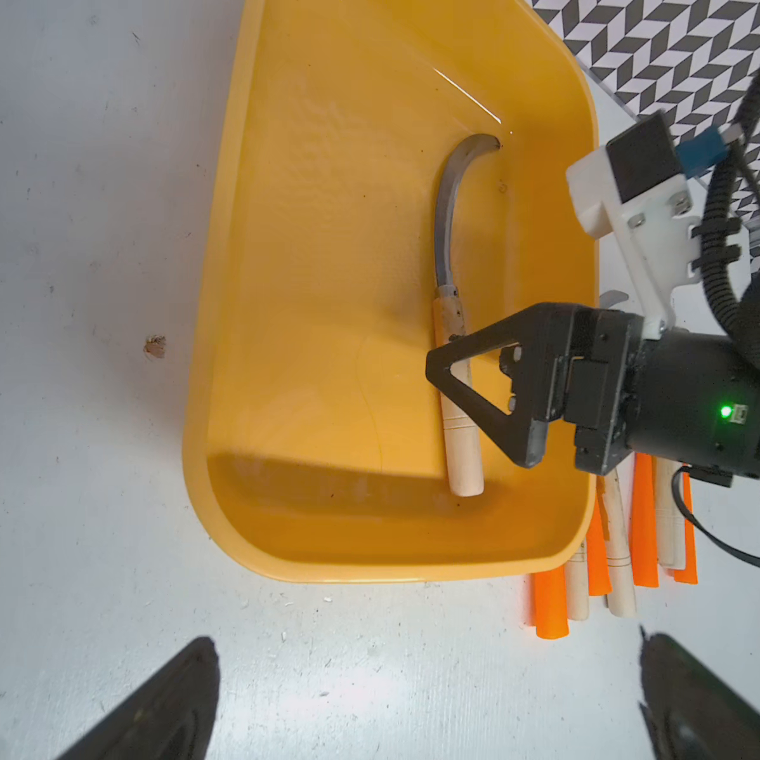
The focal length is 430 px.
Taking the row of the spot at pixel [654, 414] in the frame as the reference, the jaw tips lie below it.
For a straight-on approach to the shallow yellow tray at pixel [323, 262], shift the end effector 2 inches left and 1 inch up.
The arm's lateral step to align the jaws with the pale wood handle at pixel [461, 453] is 2 inches right.
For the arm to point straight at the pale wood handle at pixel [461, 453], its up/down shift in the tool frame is 3 inches down.
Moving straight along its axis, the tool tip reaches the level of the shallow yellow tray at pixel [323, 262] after 8 inches.
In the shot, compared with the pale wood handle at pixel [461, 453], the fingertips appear lower.
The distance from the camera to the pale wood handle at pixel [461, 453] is 11 inches.
